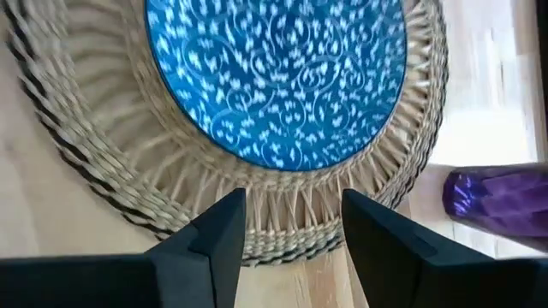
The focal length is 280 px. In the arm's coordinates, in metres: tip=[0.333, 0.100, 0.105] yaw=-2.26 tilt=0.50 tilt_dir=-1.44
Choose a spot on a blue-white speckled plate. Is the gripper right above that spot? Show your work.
Blue-white speckled plate: at (274, 78)
Where the gripper would land: (236, 177)
Offset right in the picture ≈ 0.026 m
Offset up in the picture ≈ 0.077 m
Picture right, in the arm's axes = (cos(yaw), sin(yaw)) = (cos(-2.26), sin(-2.26)) = (-0.636, -0.772)
Picture up, in the arm's axes = (-sin(yaw), cos(yaw)) = (0.772, -0.636)
Move = offset right × picture right + offset up × picture up = 0.026 × (-0.636, -0.772) + 0.077 × (0.772, -0.636) = (0.043, -0.069) m
Target = tip + move = (0.333, 0.100) + (0.043, -0.069) = (0.376, 0.031) m
Length of the move = √(0.043² + (-0.069)²) = 0.081 m
Lined up (within 0.02 m)? 0.081 ≥ 0.02, so no
